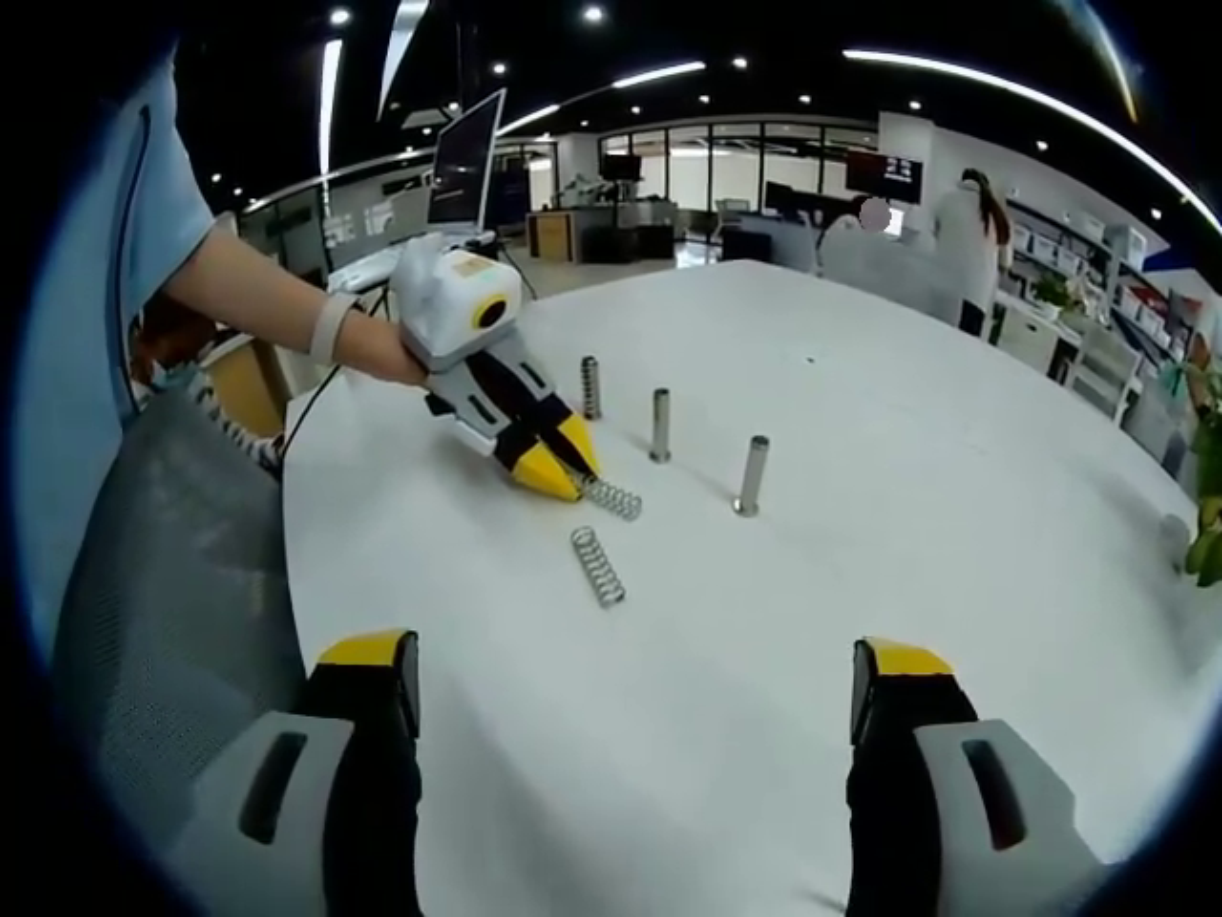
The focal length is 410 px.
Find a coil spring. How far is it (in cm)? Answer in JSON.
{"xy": [604, 495], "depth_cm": 28.0}
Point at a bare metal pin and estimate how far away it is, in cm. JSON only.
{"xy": [749, 497], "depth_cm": 25.8}
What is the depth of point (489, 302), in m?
0.221
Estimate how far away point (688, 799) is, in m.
0.130
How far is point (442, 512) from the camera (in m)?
0.273
